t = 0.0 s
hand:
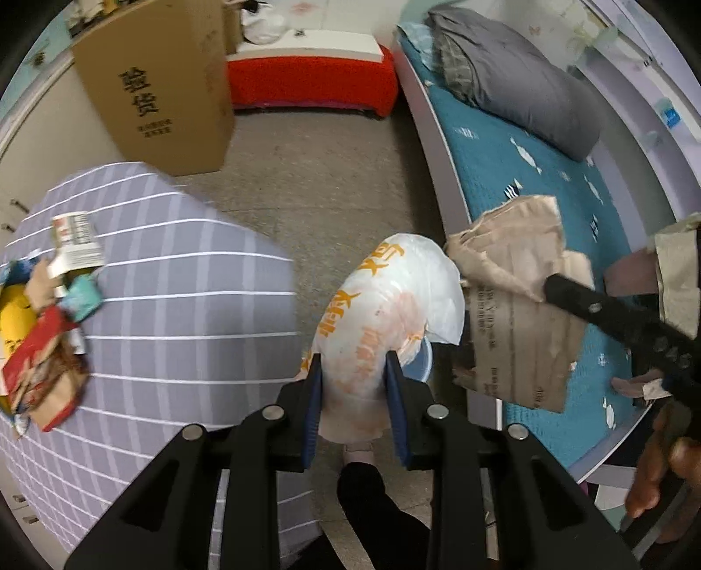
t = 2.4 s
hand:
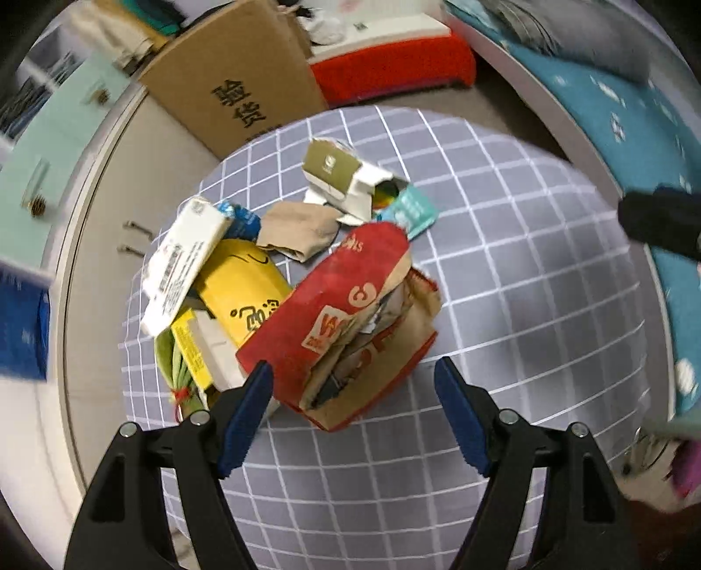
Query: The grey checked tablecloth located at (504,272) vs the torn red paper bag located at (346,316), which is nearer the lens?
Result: The torn red paper bag.
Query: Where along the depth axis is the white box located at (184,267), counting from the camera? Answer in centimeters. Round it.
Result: 16 cm.
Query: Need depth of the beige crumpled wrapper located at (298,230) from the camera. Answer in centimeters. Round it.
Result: 20 cm.
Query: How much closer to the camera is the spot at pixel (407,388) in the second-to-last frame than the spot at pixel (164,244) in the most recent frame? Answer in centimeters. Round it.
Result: 6 cm.
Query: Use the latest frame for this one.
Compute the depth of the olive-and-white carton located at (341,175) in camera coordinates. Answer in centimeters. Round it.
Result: 18 cm.
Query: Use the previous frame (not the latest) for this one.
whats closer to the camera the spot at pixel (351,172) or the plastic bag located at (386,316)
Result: The plastic bag located at (386,316).
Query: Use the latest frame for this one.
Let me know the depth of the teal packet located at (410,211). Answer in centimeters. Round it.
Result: 18 cm.
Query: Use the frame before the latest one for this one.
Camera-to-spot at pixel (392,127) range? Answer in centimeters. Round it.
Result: 122 cm.
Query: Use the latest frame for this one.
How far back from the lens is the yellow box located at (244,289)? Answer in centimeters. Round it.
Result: 17 cm.
